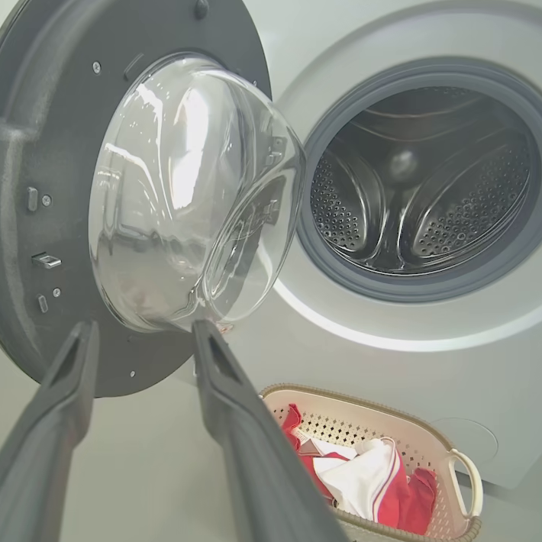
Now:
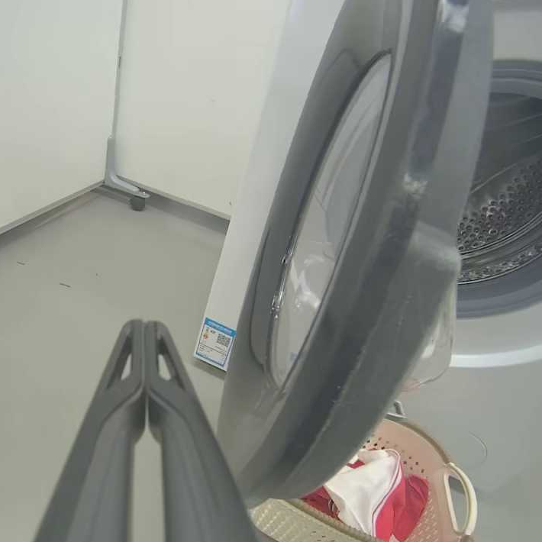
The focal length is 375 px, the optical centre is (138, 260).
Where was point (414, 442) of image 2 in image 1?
[413, 433]
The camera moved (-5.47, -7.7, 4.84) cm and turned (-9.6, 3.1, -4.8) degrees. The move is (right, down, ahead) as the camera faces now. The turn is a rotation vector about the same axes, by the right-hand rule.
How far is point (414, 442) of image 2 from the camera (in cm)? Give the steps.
Match in image 1: (413, 433)
Lens distortion: too large to triangulate
Estimated depth ≈ 52.2 cm
